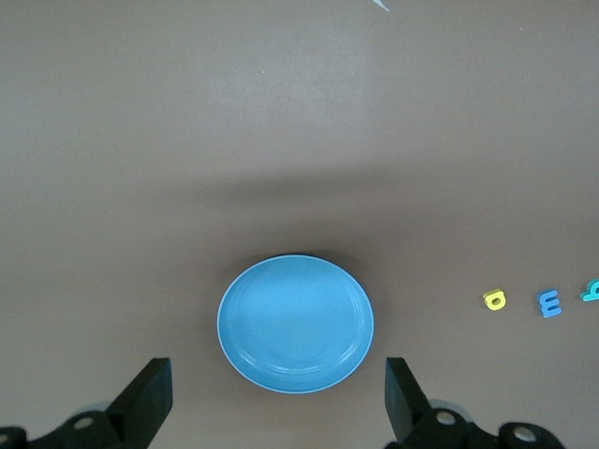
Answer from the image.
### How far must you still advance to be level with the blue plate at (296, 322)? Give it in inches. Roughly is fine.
12 inches or so.

